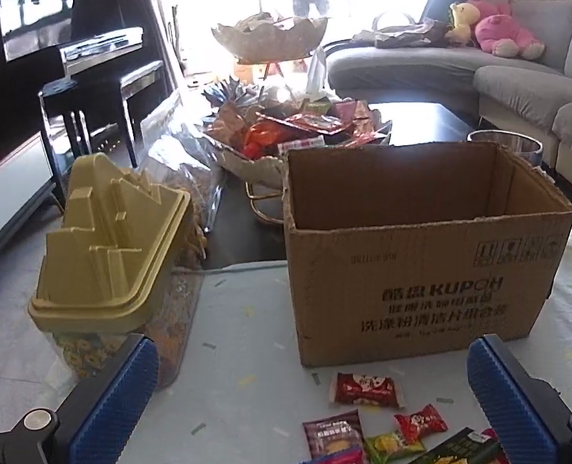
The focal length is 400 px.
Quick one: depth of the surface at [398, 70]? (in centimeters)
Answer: 176.0 cm
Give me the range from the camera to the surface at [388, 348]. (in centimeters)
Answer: 32.9 cm
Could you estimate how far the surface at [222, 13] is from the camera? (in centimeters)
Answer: 372.1 cm
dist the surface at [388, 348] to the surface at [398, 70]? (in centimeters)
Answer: 174.4 cm
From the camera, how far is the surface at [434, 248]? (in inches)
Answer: 10.4 in
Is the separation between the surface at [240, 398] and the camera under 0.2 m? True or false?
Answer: false
